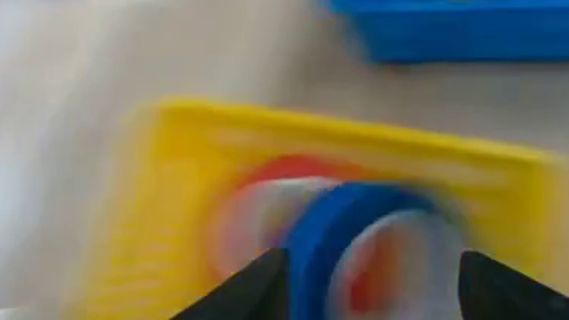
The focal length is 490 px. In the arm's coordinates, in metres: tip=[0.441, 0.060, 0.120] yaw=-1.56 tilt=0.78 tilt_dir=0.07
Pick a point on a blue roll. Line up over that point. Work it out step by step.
Blue roll: at (364, 280)
Where the gripper would land: (374, 307)
Offset right in the image ≈ -0.003 m
Offset up in the image ≈ 0.008 m
Image right, in the arm's axes = (cos(yaw), sin(yaw)) = (cos(-1.56), sin(-1.56)) = (0.011, -1.000)
Image up, in the arm's axes = (-sin(yaw), cos(yaw)) = (1.000, 0.011)
Move = offset right × image right + offset up × image up = -0.003 × (0.011, -1.000) + 0.008 × (1.000, 0.011) = (0.008, 0.003) m
Target = tip + move = (0.441, 0.060) + (0.008, 0.003) = (0.449, 0.063) m
Length of the move = √(0.008² + 0.003²) = 0.009 m
Lined up before moving (within 0.02 m)? 0.009 < 0.02, so yes
